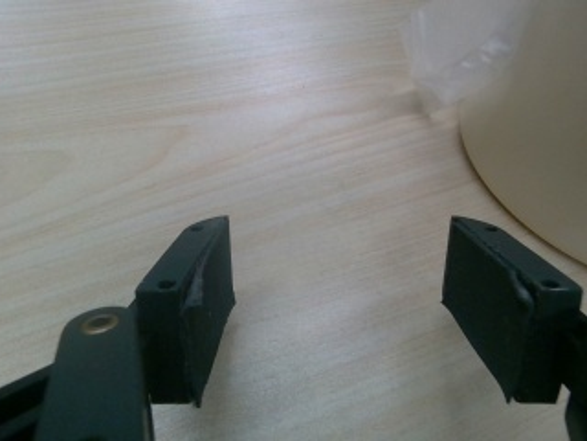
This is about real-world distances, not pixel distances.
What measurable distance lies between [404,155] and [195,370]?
0.406 feet

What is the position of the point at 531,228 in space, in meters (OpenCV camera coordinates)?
(0.086, 0.003, 0.142)

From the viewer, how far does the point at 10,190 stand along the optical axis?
5.51 inches

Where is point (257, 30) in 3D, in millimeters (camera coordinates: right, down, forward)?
(-19, -101, 211)

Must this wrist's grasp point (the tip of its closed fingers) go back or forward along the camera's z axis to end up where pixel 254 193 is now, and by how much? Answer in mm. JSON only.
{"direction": "forward", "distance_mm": 33}

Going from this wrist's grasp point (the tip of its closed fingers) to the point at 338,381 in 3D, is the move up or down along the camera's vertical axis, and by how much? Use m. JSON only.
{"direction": "down", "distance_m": 0.037}

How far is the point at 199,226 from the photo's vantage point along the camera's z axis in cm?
9.4

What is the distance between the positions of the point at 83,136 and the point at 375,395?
141 millimetres

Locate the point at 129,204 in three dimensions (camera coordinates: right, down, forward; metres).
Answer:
(-0.057, -0.005, 0.140)

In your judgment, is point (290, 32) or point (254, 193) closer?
point (254, 193)

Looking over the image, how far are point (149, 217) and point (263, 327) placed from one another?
0.056 metres

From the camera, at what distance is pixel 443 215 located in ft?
0.480

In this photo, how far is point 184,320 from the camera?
2.75 inches

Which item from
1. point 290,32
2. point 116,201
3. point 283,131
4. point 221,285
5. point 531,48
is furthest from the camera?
point 290,32

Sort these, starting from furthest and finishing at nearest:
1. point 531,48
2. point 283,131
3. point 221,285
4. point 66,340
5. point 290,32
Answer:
point 290,32 → point 283,131 → point 531,48 → point 221,285 → point 66,340

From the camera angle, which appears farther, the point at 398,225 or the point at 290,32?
the point at 290,32

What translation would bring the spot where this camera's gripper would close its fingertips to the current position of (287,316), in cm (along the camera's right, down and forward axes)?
(-1.4, 2.1, 0.7)

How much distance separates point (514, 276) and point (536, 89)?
0.251 ft

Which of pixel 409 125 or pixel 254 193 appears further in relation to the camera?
pixel 409 125

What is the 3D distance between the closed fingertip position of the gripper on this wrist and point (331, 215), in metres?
0.031

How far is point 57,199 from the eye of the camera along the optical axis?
0.139 metres

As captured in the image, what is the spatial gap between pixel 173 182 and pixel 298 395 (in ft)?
0.281

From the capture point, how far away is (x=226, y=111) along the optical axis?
6.76 inches

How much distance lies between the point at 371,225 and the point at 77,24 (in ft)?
0.590

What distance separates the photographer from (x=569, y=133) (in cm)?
11.5

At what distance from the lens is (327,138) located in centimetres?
16.6

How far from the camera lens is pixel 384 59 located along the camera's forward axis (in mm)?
203
